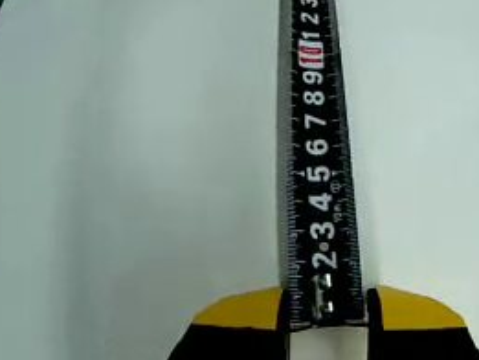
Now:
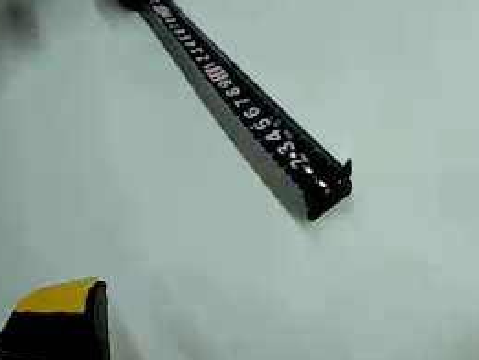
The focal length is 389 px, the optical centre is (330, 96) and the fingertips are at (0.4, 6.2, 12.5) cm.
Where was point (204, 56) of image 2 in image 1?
[313, 15]
